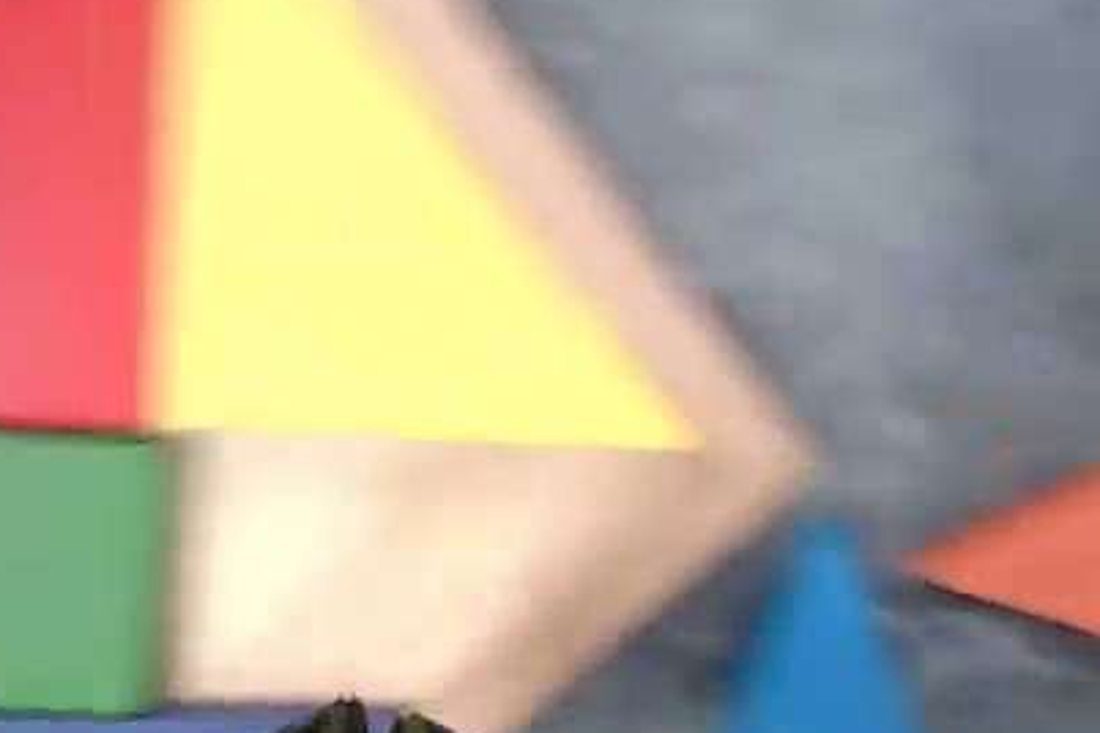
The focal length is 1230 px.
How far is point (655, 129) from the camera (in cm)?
16.0
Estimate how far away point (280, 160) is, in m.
0.148
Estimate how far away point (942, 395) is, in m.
0.171
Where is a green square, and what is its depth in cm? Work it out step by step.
Location: (15, 548)
Edges: (9, 709), (19, 433)
Size in the image = √((19 - 9)² + (709 - 433)²) = 276 px
Real size ≈ 3.6 cm
Distance from the camera = focal length × real size / size in the image = 1230 × 3.6 / 276 = 16.0 cm
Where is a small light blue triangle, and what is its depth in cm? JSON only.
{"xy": [822, 707], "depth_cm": 17.1}
